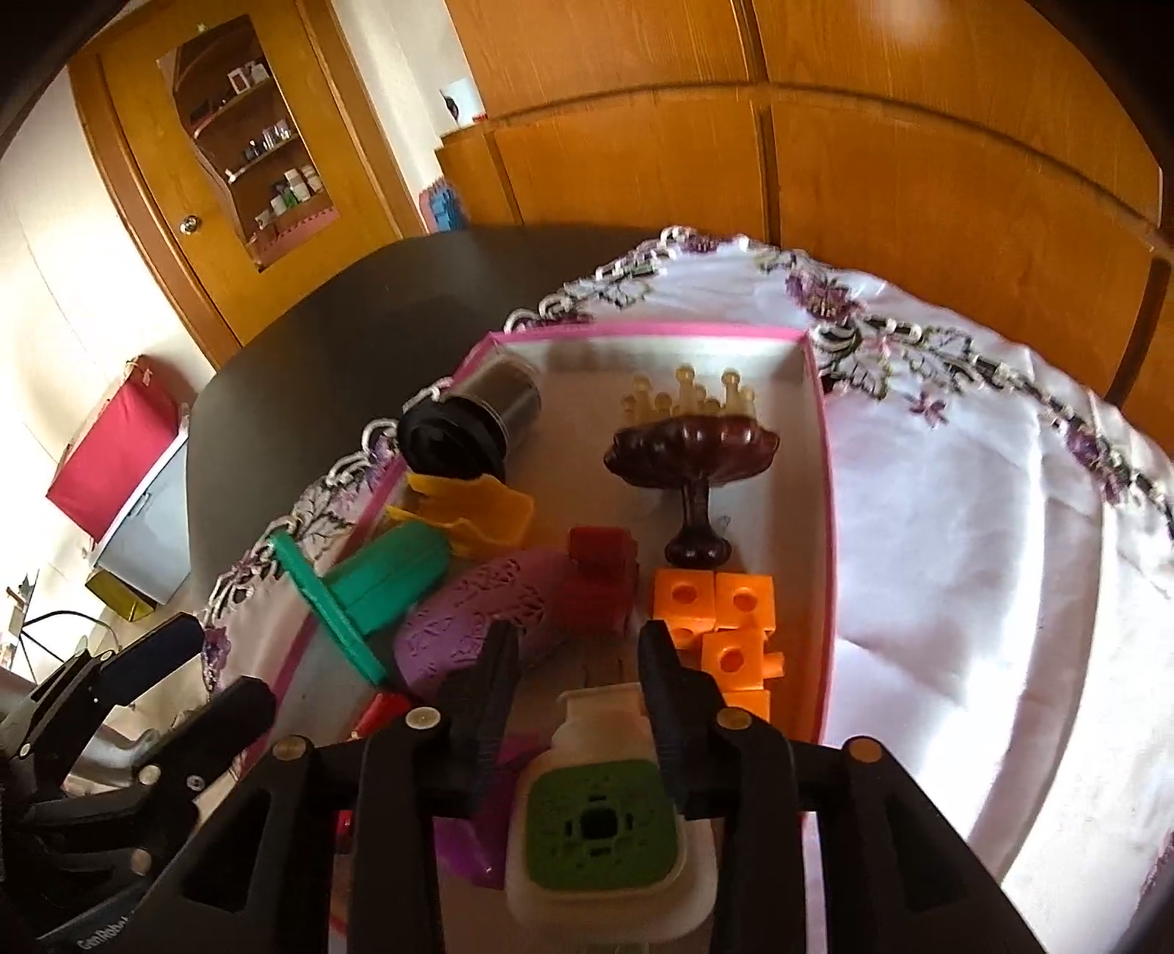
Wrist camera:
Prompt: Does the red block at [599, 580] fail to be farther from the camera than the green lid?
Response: No

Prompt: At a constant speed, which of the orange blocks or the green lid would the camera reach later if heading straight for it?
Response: The orange blocks

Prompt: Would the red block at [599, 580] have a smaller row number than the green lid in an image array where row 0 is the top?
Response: Yes

